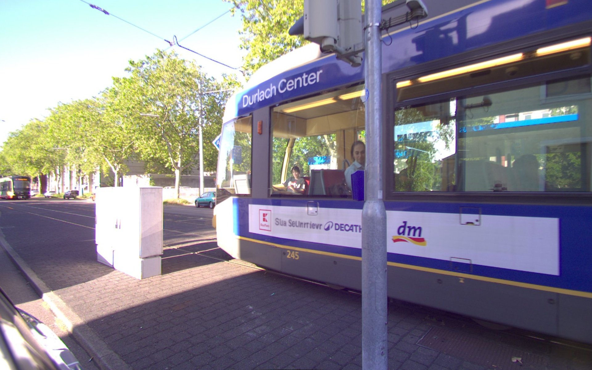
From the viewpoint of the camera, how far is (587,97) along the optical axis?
2.16m

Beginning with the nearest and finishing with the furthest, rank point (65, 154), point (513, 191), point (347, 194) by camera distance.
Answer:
point (513, 191), point (347, 194), point (65, 154)

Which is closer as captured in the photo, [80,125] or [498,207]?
[498,207]

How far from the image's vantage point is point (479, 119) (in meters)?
2.61

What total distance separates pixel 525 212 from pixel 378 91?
1.55m

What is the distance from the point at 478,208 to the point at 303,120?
454 centimetres

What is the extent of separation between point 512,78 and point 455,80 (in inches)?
16.6

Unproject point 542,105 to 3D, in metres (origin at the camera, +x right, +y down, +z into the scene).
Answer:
(1.90, -0.57, 2.32)

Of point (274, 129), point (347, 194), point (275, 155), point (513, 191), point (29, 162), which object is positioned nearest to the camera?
point (513, 191)

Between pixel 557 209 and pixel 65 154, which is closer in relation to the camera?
pixel 557 209

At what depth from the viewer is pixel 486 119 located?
2.54m

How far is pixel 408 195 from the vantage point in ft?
17.6

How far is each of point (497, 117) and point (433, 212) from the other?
89 cm

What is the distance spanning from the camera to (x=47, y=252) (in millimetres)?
6919

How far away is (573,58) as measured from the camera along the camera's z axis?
2217 millimetres

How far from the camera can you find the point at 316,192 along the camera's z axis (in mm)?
3816

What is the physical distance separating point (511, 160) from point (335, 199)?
167 centimetres

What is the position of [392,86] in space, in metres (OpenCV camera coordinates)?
(0.63, -0.59, 1.92)

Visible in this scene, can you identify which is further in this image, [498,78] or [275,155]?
[275,155]

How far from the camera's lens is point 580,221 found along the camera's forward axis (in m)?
2.17

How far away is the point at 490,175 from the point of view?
254 centimetres

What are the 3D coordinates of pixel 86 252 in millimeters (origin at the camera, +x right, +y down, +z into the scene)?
(-4498, 1464, 6753)

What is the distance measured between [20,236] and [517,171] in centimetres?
1254
